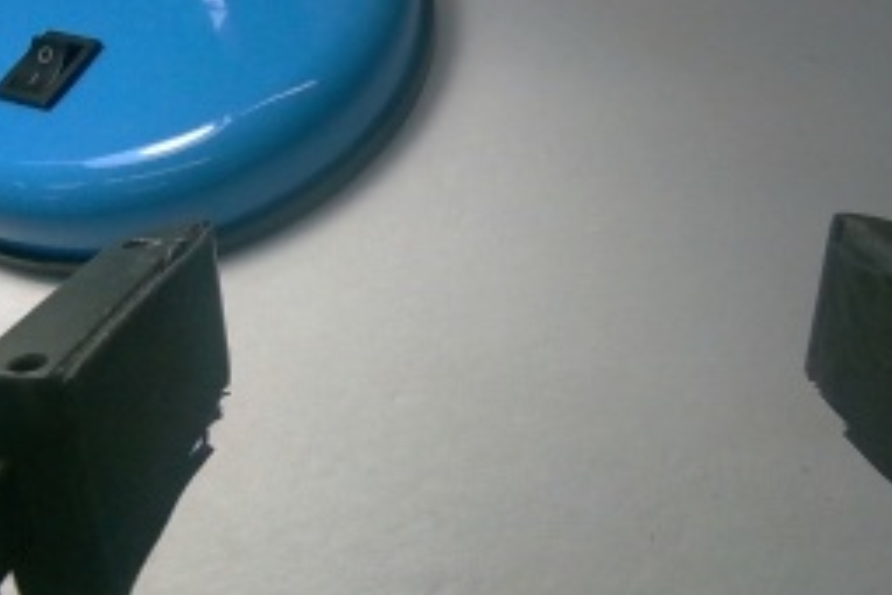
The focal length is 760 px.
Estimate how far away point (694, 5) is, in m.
0.199
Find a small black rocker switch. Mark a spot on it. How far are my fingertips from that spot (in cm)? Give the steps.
Where the fingertips would meet: pixel (524, 309), depth ≈ 11.2 cm
Small black rocker switch: pixel (47, 68), depth ≈ 16.8 cm
Ahead = object depth - fingertip depth = 16.8 - 11.2 = 5.6 cm
Right of the fingertips ≈ -10.2 cm
Down from the fingertips ≈ -5.0 cm
Distance = sqrt(ahead^2 + right^2 + down^2) = sqrt(5.6^2 + (-10.2)^2 + (-5.0)^2) = 12.7 cm
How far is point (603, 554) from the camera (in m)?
0.129
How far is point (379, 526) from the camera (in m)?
0.135
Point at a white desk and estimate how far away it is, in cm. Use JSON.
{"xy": [701, 71], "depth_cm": 18.6}
